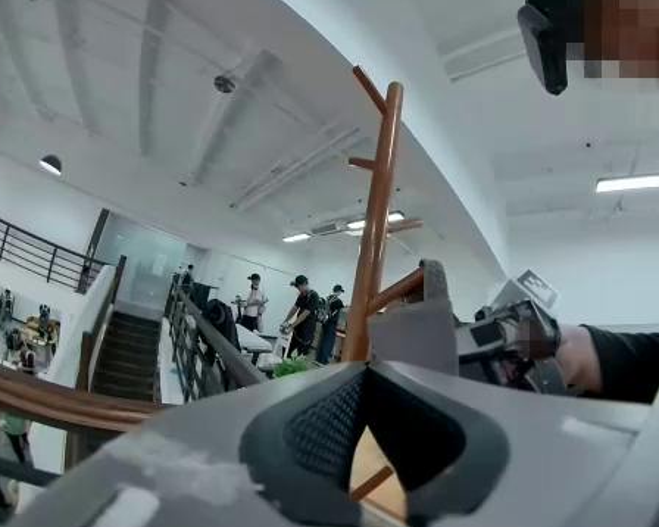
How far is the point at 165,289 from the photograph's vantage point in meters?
3.373

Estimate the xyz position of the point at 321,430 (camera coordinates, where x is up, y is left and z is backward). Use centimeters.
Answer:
(-6.2, 0.4, -7.3)

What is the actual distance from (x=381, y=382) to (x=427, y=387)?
0.080ft

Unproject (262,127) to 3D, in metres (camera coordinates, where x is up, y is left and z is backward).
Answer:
(1.585, 0.827, -2.334)

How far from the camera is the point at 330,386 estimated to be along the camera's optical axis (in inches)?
3.32

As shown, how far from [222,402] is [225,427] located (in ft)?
0.051

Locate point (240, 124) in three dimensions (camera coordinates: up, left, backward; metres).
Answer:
(1.637, 1.108, -2.326)

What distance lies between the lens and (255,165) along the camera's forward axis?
2997mm

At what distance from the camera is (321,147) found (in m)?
2.363

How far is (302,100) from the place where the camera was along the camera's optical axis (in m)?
1.922

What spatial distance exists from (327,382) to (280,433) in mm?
35

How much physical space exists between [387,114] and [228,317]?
67.93 inches

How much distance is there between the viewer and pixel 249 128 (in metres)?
2.381

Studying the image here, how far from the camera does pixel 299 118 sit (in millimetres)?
2131

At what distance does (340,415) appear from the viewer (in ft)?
0.274

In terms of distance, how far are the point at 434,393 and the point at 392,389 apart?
0.069 ft

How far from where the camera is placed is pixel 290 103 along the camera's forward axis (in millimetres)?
1980
